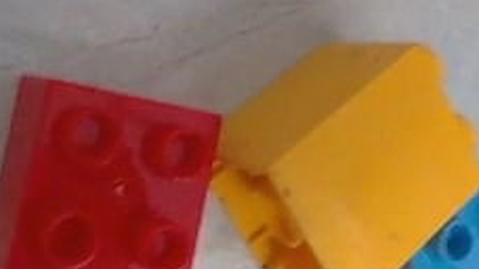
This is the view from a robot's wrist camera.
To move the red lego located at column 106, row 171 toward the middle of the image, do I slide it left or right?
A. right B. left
A.
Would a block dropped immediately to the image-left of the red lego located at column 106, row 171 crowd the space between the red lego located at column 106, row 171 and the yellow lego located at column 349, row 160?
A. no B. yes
A.
